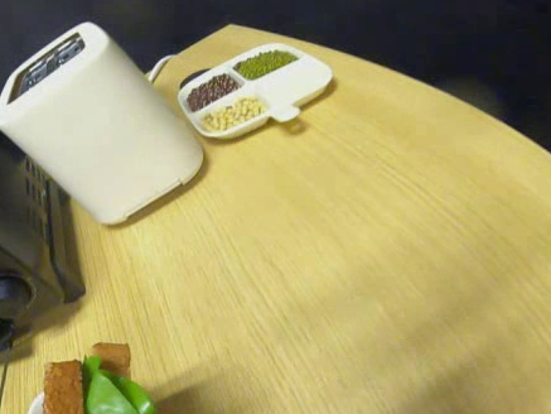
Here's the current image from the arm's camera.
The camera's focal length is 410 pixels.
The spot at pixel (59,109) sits 0.255 metres from the camera.
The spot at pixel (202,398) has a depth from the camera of 0.220 metres.
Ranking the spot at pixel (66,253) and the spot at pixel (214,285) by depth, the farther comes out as the spot at pixel (66,253).
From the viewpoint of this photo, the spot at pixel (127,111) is 0.282 metres away.
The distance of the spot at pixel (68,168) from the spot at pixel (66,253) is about 0.104 metres.
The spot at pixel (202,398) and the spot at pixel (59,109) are 0.241 metres apart.
